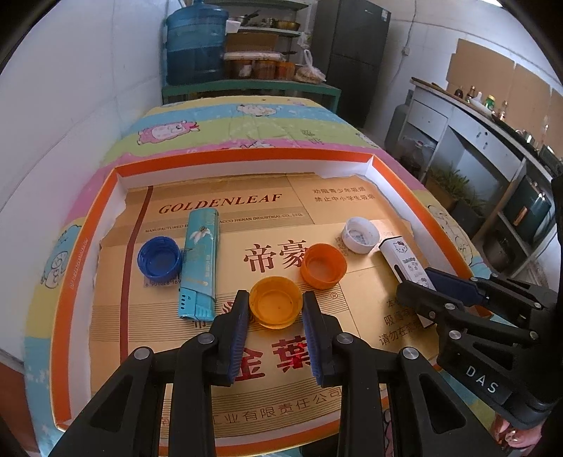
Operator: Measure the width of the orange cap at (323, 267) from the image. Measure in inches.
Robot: 1.2in
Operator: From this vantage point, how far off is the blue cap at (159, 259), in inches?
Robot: 5.1in
